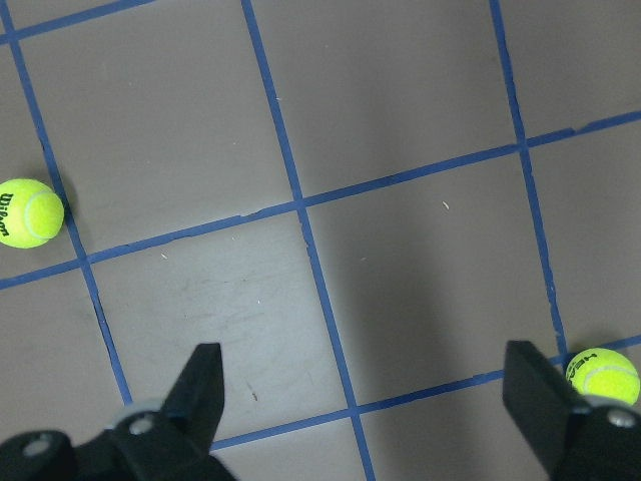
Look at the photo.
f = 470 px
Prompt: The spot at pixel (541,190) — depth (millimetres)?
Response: 494 mm

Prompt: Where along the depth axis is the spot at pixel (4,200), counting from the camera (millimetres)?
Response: 434 mm

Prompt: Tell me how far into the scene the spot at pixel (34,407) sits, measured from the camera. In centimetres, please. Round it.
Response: 52 cm

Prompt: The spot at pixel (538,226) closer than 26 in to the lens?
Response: yes

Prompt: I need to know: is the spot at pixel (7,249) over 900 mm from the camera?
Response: no

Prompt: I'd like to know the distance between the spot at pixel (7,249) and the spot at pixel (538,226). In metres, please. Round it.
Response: 0.57 m

